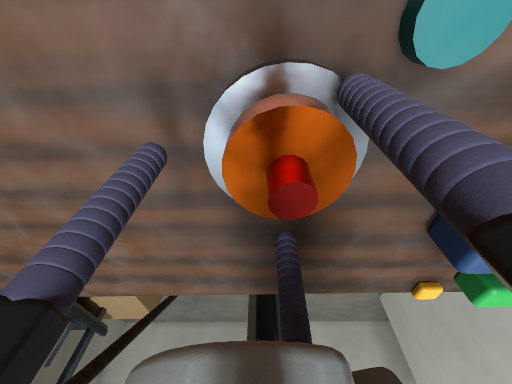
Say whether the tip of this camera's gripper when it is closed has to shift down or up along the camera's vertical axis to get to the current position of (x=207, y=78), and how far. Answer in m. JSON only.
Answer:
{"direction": "up", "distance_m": 0.054}

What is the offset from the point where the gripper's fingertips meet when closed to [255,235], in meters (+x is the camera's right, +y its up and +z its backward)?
(-0.004, -0.060, -0.081)

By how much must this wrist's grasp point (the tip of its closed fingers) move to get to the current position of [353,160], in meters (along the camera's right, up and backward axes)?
(0.053, 0.003, 0.018)

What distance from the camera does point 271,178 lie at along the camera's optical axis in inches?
4.43

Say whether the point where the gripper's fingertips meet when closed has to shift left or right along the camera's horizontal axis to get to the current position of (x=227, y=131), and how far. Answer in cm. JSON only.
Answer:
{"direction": "left", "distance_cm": 2.2}

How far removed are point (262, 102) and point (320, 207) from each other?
0.255 ft

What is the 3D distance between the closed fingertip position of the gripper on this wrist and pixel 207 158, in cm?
3.9

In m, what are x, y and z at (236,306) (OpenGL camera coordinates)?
(-0.195, -1.144, -2.120)

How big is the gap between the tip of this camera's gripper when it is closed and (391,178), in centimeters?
11.2

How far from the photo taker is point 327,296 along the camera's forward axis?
1.961 meters

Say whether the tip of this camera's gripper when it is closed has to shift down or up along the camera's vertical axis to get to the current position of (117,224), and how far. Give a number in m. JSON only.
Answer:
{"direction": "down", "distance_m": 0.028}

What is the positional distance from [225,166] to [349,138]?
0.070 metres

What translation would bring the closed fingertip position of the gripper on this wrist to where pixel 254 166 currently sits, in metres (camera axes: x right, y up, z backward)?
(-0.004, 0.000, 0.015)

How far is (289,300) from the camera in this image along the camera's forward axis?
0.129 m

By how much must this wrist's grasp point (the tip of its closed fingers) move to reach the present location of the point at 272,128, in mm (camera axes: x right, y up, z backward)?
(5, 18, 30)

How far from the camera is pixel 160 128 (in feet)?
0.489

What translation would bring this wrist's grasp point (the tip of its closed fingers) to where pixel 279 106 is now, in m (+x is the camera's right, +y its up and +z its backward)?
(0.008, 0.027, 0.037)

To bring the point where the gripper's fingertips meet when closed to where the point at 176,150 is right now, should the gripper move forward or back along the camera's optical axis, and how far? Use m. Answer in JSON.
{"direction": "forward", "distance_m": 0.019}

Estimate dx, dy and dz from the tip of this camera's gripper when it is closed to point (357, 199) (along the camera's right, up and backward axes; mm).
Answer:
(86, -21, -48)

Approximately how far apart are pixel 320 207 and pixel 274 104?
75 millimetres
